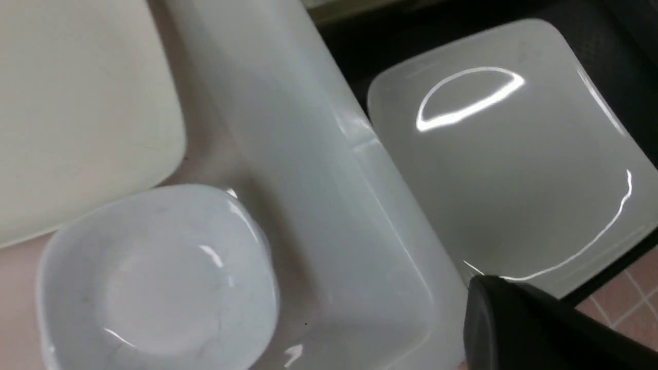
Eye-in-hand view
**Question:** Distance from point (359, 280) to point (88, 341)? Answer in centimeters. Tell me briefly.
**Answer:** Straight line: 16.2 centimeters.

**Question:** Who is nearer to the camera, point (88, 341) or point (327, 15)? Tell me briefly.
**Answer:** Closer: point (88, 341)

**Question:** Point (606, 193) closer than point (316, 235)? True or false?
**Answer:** False

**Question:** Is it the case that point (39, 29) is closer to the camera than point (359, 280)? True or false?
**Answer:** False

